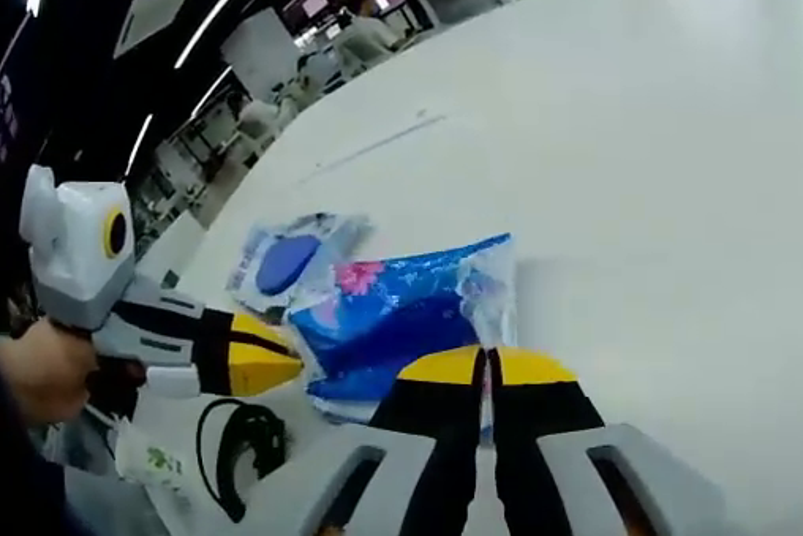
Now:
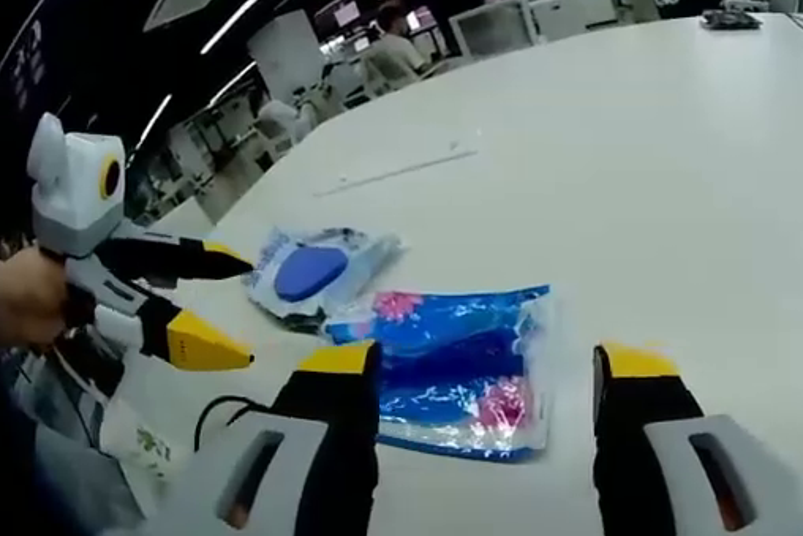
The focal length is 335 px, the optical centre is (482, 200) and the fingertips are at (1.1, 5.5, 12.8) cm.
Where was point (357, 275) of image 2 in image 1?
[328, 257]
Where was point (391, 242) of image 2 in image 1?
[359, 221]
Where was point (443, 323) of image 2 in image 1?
[401, 290]
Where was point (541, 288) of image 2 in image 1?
[499, 238]
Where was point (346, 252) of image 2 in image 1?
[319, 236]
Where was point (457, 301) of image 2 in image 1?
[416, 264]
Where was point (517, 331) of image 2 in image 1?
[460, 292]
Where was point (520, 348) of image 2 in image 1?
[467, 310]
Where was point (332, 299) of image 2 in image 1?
[303, 285]
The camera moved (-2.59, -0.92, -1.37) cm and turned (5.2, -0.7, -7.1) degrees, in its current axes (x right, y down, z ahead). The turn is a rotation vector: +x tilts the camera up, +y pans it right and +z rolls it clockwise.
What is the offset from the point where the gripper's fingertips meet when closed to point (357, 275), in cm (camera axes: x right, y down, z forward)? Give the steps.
Same point in image 1: (328, 257)
Lens distortion: too large to triangulate
Depth ≈ 27.6 cm
Right of the camera ≈ -11.0 cm
Down from the camera ≈ 6.6 cm
Offset = (right, down, depth) - fingertips = (-11.0, 6.6, 27.6) - (1.1, 5.5, 12.8) = (-12.1, 1.1, 14.8) cm
Would the fingertips close on that exact spot? no
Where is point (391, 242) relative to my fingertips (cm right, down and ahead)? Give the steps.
Same point in image 1: (359, 221)
Lens distortion: too large to triangulate
Depth ≈ 29.6 cm
Right of the camera ≈ -8.3 cm
Down from the camera ≈ 3.9 cm
Offset = (right, down, depth) - fingertips = (-8.3, 3.9, 29.6) - (1.1, 5.5, 12.8) = (-9.4, -1.6, 16.8) cm
Would the fingertips close on that exact spot? no
